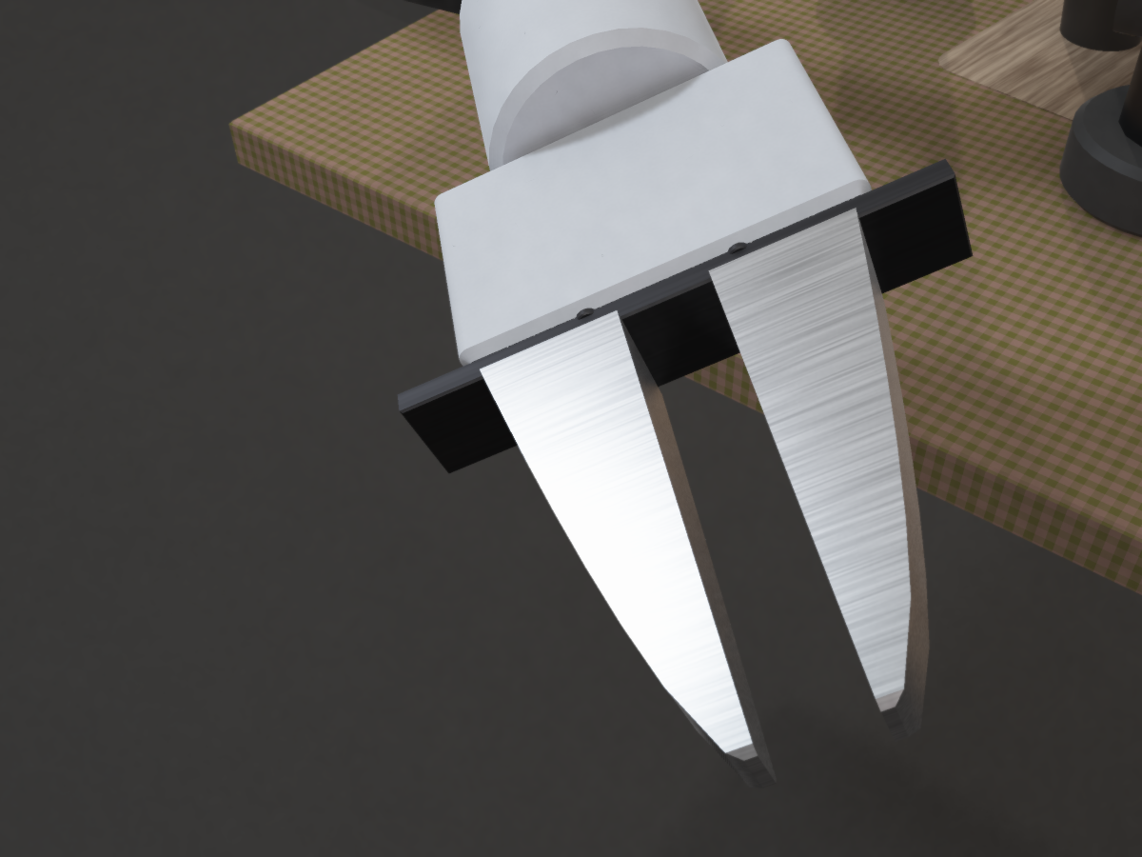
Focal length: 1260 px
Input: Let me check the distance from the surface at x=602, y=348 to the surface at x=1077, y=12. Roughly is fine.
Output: That's roughly 0.61m.
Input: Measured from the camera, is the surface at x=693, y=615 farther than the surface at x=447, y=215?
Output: No
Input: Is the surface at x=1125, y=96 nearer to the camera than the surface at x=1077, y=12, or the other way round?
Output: The closer one is the surface at x=1125, y=96.
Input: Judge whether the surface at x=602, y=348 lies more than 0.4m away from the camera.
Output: No
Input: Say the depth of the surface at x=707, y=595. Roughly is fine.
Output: Maybe 0.21m.
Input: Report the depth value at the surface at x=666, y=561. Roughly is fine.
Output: 0.22m or so.
